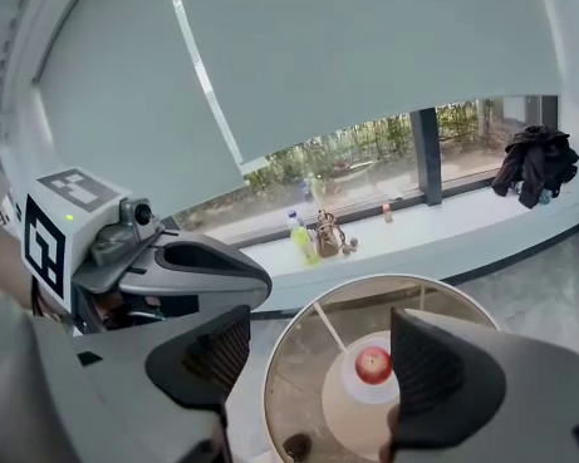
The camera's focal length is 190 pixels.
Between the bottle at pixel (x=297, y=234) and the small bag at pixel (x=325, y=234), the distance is 12.5 cm.
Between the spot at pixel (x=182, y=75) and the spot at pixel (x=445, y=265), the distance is 154.7 cm.
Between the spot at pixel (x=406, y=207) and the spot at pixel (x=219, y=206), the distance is 117.4 cm.
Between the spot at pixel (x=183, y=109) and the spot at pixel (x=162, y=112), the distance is 14.2 cm.
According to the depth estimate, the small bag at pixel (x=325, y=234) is 80.8 cm from the camera.
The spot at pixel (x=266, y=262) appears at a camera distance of 106.3 cm.
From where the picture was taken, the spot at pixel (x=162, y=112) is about 78.3 cm away.
